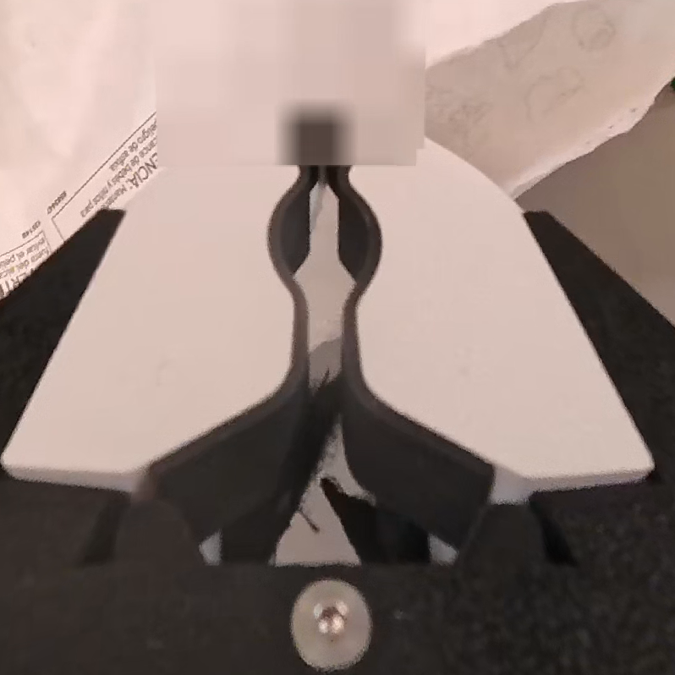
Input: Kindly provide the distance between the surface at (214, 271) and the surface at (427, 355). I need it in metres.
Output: 0.028 metres
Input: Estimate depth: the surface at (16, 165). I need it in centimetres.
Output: 17.2 centimetres
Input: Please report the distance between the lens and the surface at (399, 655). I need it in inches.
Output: 2.2 inches
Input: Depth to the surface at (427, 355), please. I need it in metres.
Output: 0.078 metres
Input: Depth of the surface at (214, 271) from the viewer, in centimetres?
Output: 8.6 centimetres
